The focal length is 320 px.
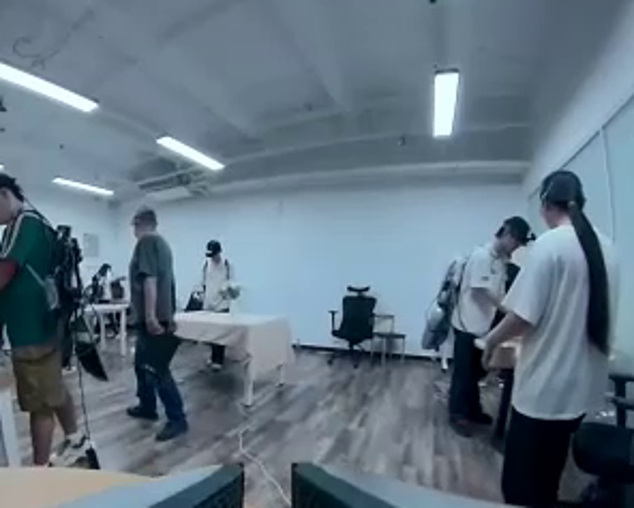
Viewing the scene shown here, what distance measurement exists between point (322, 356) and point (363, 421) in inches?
88.40

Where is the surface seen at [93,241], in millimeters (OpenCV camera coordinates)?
(-4388, -382, 5517)

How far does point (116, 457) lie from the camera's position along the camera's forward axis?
1.518m

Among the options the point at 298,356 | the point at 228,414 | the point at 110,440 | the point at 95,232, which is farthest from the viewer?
the point at 95,232

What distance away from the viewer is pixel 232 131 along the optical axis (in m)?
5.049

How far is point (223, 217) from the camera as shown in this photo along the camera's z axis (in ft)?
18.826

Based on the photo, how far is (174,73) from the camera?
347.3 cm

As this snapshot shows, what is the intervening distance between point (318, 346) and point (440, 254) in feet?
7.645

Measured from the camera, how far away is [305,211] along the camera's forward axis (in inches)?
210.89

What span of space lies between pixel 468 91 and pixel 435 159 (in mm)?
1033

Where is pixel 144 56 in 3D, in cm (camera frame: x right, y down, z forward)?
(-180.9, -226.9, 307.8)

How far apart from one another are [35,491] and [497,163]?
16.830 ft

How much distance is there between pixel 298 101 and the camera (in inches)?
174.47

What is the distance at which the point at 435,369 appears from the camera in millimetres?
4111

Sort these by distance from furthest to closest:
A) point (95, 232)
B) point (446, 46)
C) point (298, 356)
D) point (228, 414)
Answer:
point (95, 232), point (298, 356), point (446, 46), point (228, 414)

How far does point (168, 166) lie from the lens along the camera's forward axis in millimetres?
5508

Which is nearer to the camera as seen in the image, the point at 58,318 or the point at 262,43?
the point at 58,318

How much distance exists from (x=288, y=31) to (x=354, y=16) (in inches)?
26.67

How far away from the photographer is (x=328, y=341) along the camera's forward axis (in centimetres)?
499.2

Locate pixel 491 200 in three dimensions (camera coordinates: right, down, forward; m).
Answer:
(2.558, -0.826, 4.622)

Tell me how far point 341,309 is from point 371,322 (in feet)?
1.938

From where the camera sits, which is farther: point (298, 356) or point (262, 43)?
point (298, 356)

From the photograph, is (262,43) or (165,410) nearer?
(165,410)
